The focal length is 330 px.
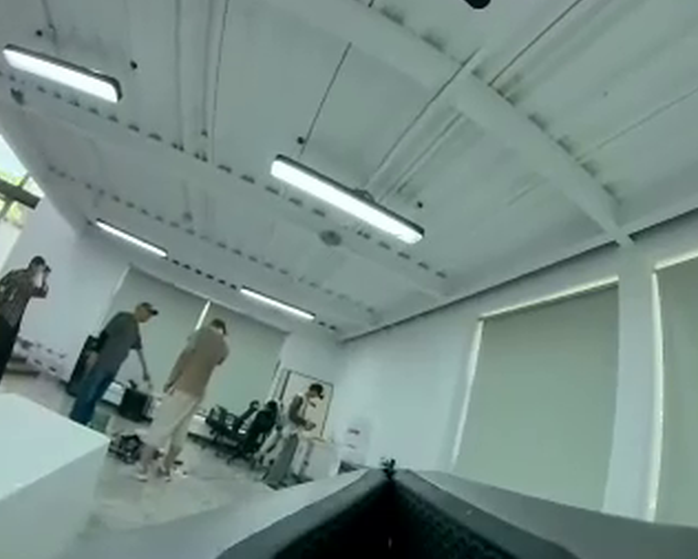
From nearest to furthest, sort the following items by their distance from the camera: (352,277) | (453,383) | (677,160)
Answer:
(677,160) → (453,383) → (352,277)

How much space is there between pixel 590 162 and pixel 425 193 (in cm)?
119.2

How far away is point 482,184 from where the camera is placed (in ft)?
7.295

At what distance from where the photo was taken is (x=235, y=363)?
5005 millimetres

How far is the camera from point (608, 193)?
71.84 inches

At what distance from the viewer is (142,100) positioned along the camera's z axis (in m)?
2.392

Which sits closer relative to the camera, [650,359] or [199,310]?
[650,359]

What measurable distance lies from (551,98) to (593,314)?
1597 millimetres

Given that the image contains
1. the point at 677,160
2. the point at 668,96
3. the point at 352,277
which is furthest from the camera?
the point at 352,277

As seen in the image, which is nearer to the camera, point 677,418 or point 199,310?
point 677,418

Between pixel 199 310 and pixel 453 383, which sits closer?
pixel 453 383

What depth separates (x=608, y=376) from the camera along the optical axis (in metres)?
1.810

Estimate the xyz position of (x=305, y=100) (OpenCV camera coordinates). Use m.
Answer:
(-0.293, -1.163, 2.065)

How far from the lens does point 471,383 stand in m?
2.993

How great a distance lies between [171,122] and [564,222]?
3249 mm

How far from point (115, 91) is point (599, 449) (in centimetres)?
400.1

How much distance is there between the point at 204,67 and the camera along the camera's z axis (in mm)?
1996

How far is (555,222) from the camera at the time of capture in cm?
225.6

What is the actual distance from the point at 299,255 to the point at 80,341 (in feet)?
12.723

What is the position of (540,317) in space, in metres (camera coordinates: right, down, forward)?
(1.650, 0.308, 2.597)

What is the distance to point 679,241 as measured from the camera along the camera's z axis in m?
1.576

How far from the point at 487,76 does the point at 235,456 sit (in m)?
5.679

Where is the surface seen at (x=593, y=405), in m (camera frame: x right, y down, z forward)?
(1.657, 0.844, 1.825)
